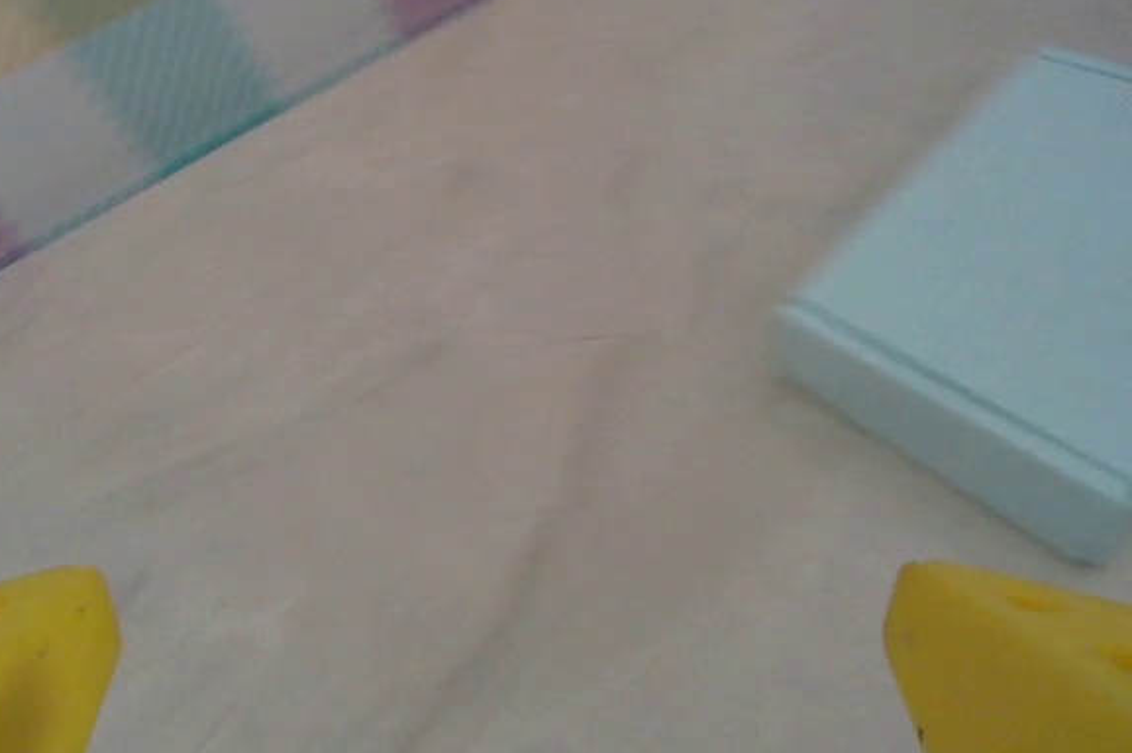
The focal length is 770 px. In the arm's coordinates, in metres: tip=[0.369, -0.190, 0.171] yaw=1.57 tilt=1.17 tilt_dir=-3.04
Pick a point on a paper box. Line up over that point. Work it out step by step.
Paper box: at (976, 353)
Going straight down, the gripper lands: below the image
Error right in the image ≈ 0.113 m
Error up in the image ≈ 0.098 m
Image right, in the arm's axes = (cos(yaw), sin(yaw)) = (cos(1.57), sin(1.57)) = (0.001, 1.000)
Image up, in the arm's axes = (-sin(yaw), cos(yaw)) = (-1.000, 0.001)
Move = error right × image right + error up × image up = 0.113 × (0.001, 1.000) + 0.098 × (-1.000, 0.001) = (-0.098, 0.113) m
Goal = tip + move = (0.369, -0.190) + (-0.098, 0.113) = (0.271, -0.077) m
Distance to move = √((-0.098)² + 0.113²) = 0.150 m
Lined up before the move (within 0.02 m)? 0.150 ≥ 0.02, so no
